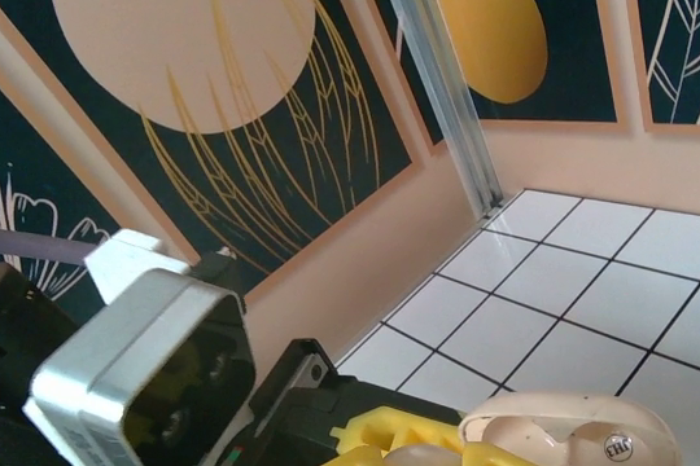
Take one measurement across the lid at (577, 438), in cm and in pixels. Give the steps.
True size ≈ 5.3 cm
Edges: (459, 429), (677, 446)
Size in pixels = √((677 − 459)² + (446 − 429)²) = 219 px
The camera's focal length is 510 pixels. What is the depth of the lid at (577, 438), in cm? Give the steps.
Depth = focal length × true size ÷ size in pixels = 510 × 5.3 ÷ 219 = 12.3 cm
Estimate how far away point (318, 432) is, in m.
0.155
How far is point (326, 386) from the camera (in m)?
0.194
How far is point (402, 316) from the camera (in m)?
0.651
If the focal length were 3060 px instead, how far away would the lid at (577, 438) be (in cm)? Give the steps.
Depth = focal length × true size ÷ size in pixels = 3060 × 5.3 ÷ 219 = 74.1 cm
